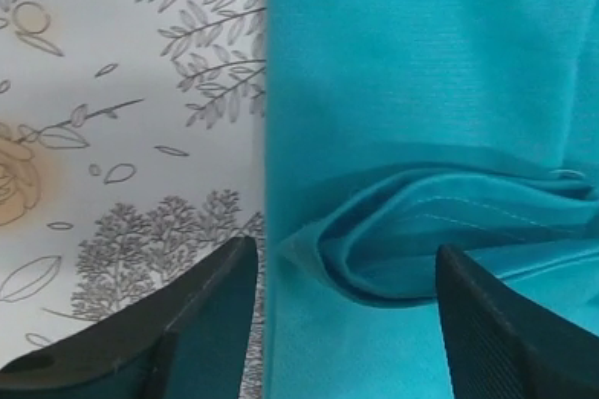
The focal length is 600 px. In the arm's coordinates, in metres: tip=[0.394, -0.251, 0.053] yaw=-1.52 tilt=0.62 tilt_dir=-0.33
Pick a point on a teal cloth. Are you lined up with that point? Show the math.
Teal cloth: at (561, 25)
Going straight down, the gripper lands at: (325, 229)
Error right in the image: about 0.066 m
Error up in the image: about 0.055 m
Image right, in the arm's axes = (cos(yaw), sin(yaw)) = (cos(-1.52), sin(-1.52)) = (0.051, -0.999)
Image up, in the arm's axes = (-sin(yaw), cos(yaw)) = (0.999, 0.051)
Move = error right * image right + error up * image up = 0.066 * (0.051, -0.999) + 0.055 * (0.999, 0.051) = (0.058, -0.063) m
New position = tip + move = (0.394, -0.251) + (0.058, -0.063) = (0.452, -0.314) m
Length of the move = sqrt(0.058^2 + (-0.063)^2) = 0.086 m
Lined up (within 0.02 m)? 0.086 >= 0.02, so no
